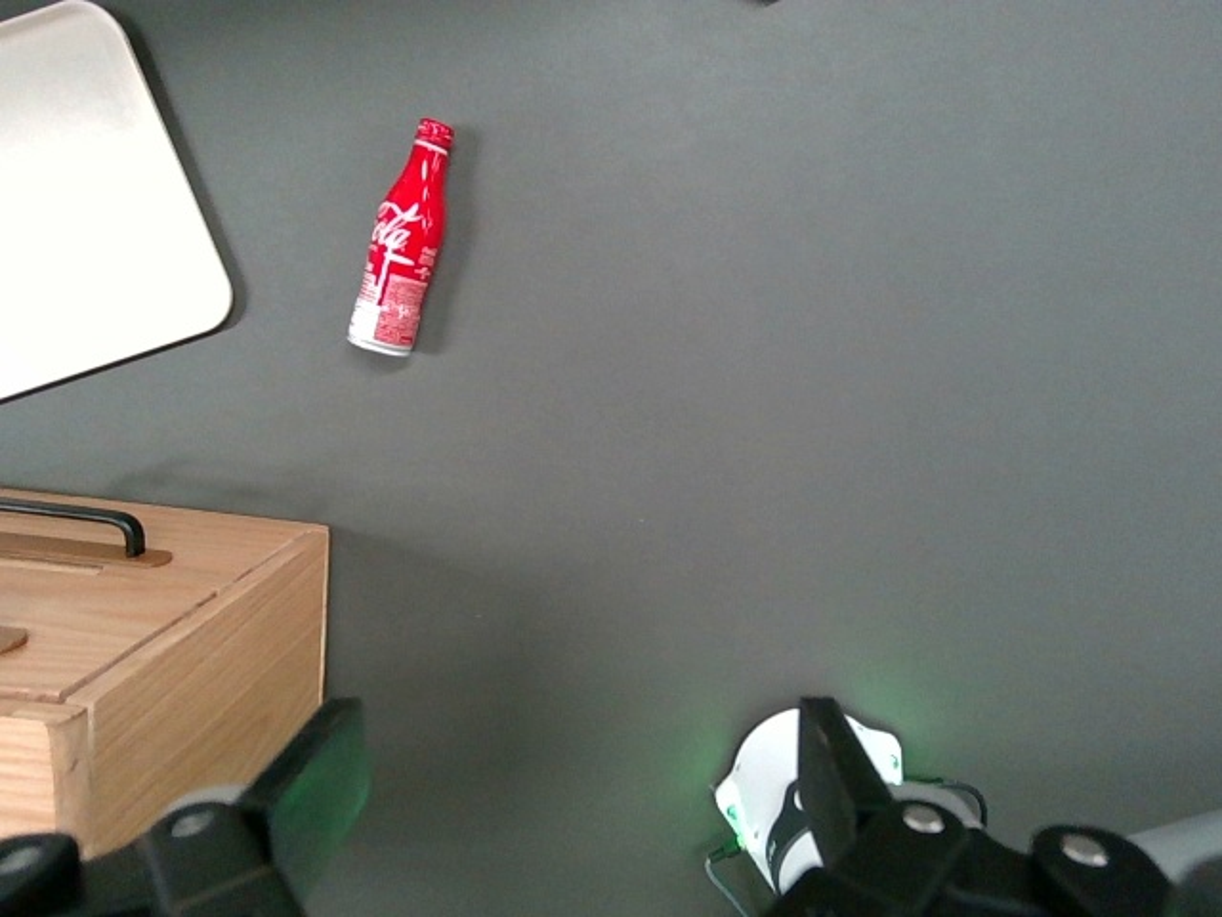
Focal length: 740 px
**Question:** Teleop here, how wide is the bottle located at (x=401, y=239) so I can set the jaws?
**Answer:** 5.4 centimetres

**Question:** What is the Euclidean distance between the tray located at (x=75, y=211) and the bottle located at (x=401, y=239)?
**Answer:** 28.7 centimetres

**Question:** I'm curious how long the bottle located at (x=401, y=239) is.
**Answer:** 18.8 centimetres

